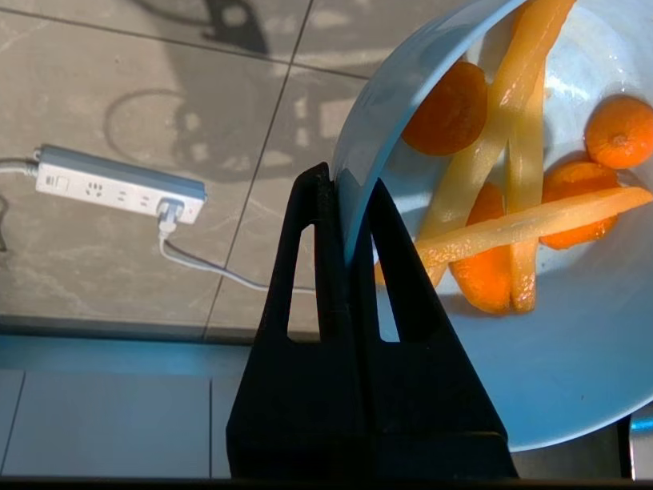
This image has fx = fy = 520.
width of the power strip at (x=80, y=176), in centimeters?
6.1 centimeters
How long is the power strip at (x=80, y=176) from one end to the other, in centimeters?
21.1 centimeters
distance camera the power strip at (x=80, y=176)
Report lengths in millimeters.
653 millimeters
